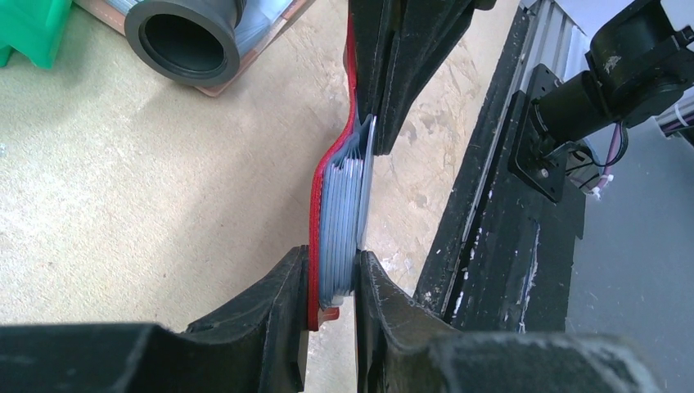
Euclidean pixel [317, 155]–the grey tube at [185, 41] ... 108 millimetres
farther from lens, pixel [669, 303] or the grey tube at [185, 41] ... pixel [669, 303]
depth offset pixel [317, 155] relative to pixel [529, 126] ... -130 millimetres
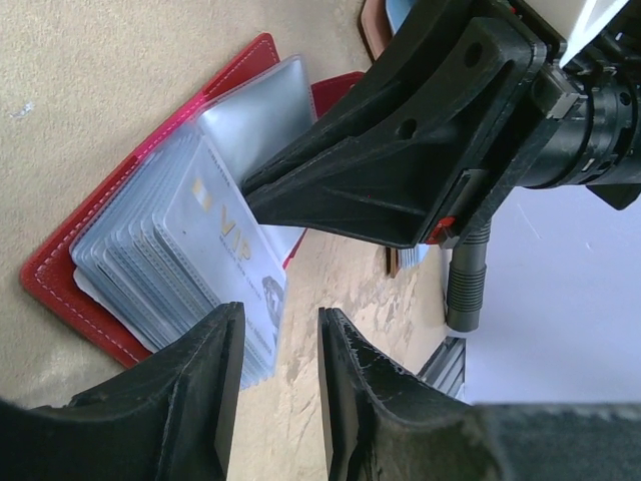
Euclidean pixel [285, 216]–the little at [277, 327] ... 51 millimetres
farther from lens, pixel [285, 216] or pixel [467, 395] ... pixel [467, 395]
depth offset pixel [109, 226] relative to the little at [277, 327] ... -70 millimetres
